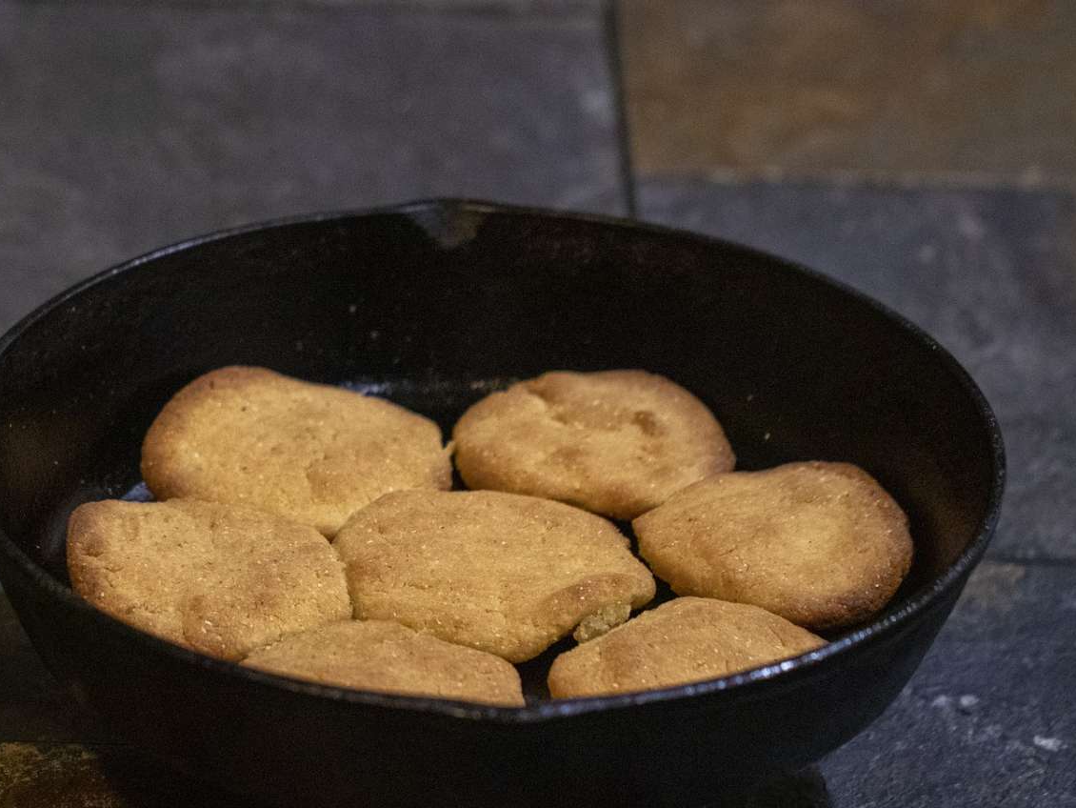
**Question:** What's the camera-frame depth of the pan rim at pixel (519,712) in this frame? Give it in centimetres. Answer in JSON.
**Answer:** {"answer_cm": 62}

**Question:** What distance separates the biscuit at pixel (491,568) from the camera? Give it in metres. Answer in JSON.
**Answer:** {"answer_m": 0.72}

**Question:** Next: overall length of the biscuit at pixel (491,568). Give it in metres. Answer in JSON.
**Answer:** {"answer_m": 0.09}

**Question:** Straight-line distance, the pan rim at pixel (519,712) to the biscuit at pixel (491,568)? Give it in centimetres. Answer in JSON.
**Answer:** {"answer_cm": 11}

